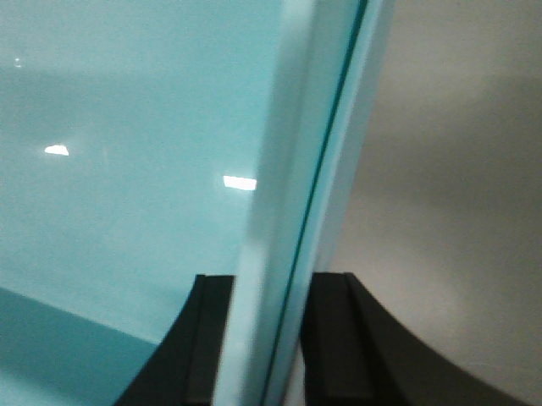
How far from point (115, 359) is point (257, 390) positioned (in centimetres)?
13.9

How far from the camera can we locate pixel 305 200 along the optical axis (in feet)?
0.304

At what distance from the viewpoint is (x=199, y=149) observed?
0.607 feet

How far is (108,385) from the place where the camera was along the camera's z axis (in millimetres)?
179

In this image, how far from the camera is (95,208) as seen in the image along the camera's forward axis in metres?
0.199

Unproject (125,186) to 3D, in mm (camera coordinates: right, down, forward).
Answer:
(-67, -1, 194)

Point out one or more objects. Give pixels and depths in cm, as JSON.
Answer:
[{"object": "pale-blue bins", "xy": [128, 101], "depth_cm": 18.5}]

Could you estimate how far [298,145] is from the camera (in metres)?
0.079

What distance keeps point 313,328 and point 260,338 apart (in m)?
0.018

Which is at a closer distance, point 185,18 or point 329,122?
point 329,122

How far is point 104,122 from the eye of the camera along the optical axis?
0.190 m

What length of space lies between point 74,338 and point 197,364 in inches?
6.12

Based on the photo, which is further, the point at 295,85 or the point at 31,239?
the point at 31,239

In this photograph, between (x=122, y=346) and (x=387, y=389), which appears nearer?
(x=387, y=389)

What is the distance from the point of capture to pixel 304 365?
0.099 meters

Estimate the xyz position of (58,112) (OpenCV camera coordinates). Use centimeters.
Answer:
(-9.8, -3.6, 19.7)

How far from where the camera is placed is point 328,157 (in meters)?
0.098

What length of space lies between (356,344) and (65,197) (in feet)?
0.552
